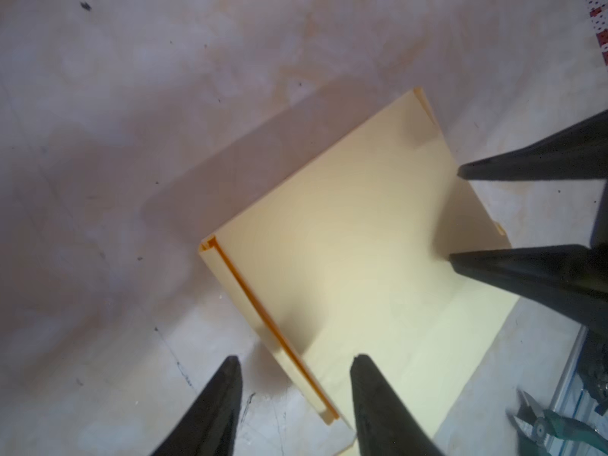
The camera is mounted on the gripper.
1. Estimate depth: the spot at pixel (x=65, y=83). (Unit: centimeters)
11.5 centimeters.
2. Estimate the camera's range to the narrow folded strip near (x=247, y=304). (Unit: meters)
0.110 meters.
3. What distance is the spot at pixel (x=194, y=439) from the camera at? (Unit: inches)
2.3 inches.
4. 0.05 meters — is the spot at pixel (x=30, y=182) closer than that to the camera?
No.
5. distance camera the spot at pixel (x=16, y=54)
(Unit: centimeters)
10.8 centimeters.
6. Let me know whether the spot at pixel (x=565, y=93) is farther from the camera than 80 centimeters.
No.
